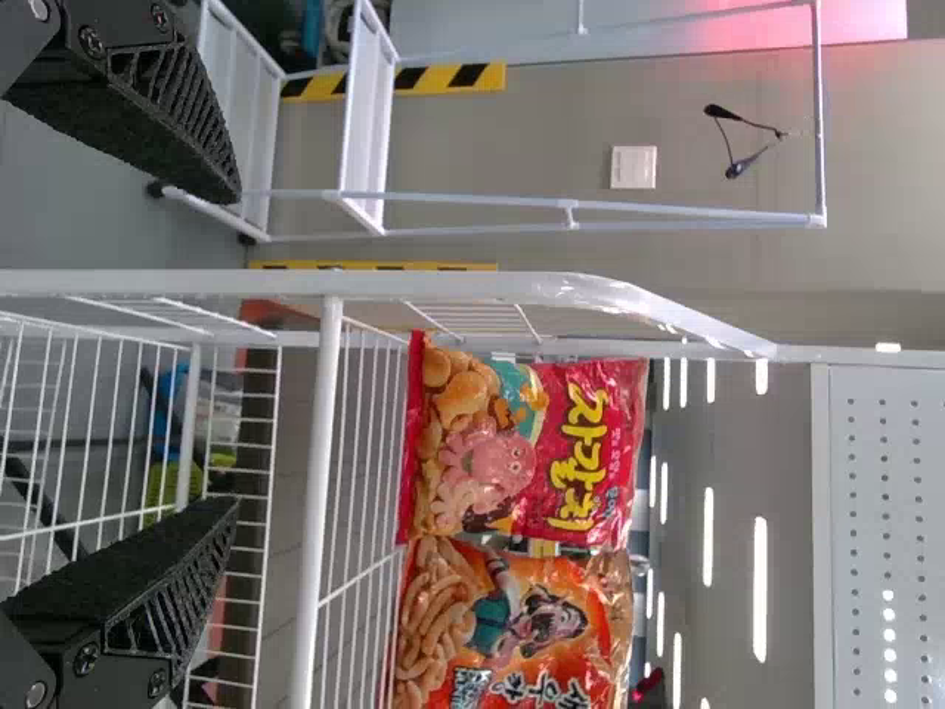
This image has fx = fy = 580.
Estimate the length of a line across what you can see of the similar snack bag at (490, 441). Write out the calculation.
Actual span ≈ 20.6 cm
Edge pixels: (406, 436), (637, 452)
Span in pixels = √((637 - 406)² + (452 - 436)²) = 232 px
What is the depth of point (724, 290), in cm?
151.1
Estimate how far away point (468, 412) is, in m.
0.458
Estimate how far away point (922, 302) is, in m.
1.456
